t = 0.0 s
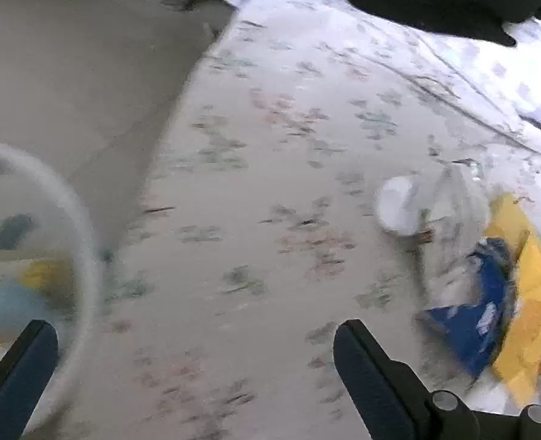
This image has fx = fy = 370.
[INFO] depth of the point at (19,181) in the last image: 7.5 in
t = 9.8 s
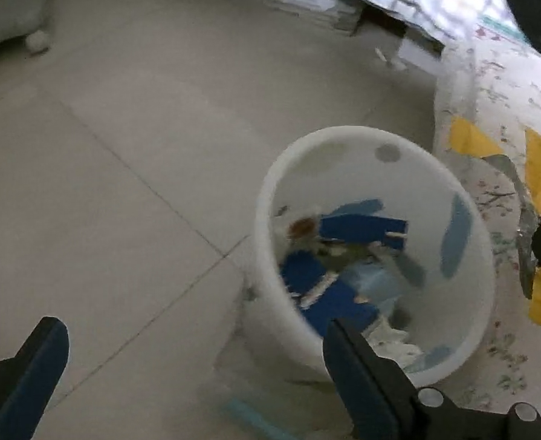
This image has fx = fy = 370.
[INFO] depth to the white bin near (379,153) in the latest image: 11.0 in
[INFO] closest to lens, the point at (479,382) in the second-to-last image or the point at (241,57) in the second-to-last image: the point at (479,382) in the second-to-last image
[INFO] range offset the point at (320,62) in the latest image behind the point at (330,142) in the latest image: 21.0 in
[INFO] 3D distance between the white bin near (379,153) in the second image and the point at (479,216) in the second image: 3.7 in
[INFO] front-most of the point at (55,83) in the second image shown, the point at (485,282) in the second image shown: the point at (485,282) in the second image shown
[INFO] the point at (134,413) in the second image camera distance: 15.5 in
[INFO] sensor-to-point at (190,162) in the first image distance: 8.5 in
